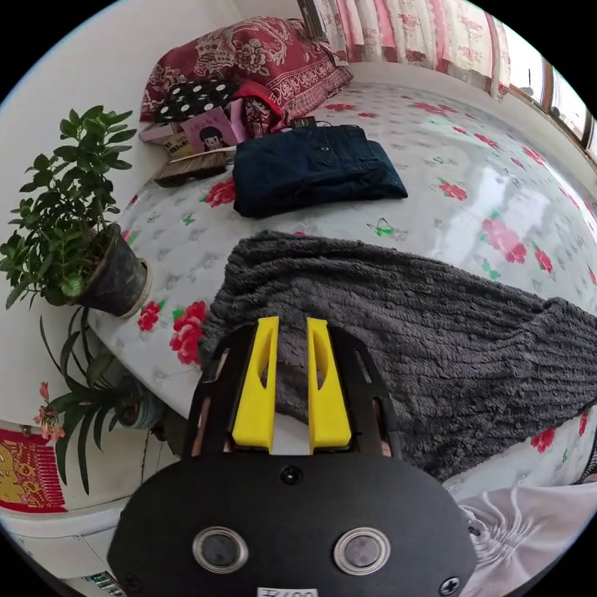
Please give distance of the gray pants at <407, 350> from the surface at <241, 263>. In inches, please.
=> 9.5 in
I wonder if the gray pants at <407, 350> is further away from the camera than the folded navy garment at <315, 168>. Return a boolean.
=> false
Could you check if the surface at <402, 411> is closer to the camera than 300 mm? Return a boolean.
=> true
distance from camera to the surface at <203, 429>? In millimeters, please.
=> 57 mm
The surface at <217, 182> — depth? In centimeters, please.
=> 50.0 cm
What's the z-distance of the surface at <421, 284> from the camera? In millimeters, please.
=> 242 mm
